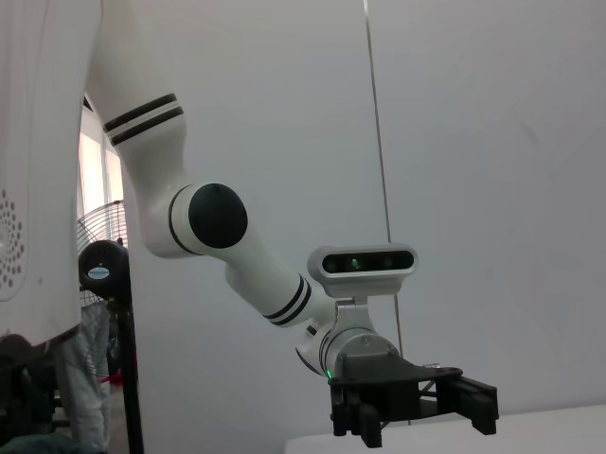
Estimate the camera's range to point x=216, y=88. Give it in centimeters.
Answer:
About 92.9 centimeters from the camera.
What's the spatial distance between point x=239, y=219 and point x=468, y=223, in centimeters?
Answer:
They're about 50.1 centimeters apart.
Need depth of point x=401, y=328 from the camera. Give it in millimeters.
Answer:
Maybe 907 millimeters.
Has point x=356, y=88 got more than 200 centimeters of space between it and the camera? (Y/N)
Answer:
N
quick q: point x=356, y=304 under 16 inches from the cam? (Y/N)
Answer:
N
